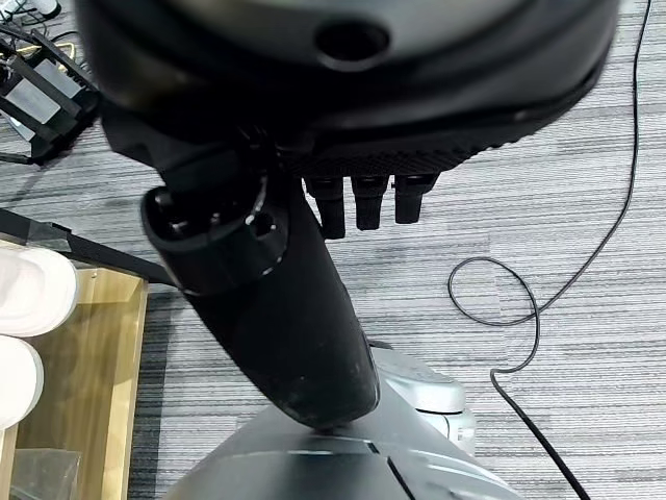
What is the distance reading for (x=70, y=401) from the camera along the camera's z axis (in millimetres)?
463

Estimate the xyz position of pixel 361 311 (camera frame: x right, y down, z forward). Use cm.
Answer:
(5.3, 8.7, 53.1)

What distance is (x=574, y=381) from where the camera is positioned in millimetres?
461

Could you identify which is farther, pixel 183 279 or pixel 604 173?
pixel 604 173

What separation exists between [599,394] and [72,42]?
1.267 meters

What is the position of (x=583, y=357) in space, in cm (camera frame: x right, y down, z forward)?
(37.5, 14.4, 46.6)

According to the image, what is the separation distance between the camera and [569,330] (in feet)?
1.562

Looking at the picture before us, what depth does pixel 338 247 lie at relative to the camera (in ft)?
1.854

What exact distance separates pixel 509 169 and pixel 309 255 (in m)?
0.594

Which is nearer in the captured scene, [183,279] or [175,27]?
[175,27]

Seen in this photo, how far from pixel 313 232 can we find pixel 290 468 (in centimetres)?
6.2

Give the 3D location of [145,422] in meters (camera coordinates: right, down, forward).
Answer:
(-0.317, 0.276, 0.542)

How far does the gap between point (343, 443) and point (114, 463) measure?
505mm

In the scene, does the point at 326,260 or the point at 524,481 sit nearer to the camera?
the point at 326,260

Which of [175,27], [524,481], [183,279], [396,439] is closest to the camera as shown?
[175,27]

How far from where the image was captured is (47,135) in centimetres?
64.2

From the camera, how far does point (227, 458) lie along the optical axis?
95mm

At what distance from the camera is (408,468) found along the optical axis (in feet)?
0.311

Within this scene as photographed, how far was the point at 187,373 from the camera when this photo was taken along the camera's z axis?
551 mm

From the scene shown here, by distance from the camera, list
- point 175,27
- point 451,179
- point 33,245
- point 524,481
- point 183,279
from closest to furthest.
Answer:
point 175,27 < point 183,279 < point 33,245 < point 524,481 < point 451,179

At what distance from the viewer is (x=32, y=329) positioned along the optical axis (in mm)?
300

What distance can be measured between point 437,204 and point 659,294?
0.350 metres

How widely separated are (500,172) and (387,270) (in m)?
0.261
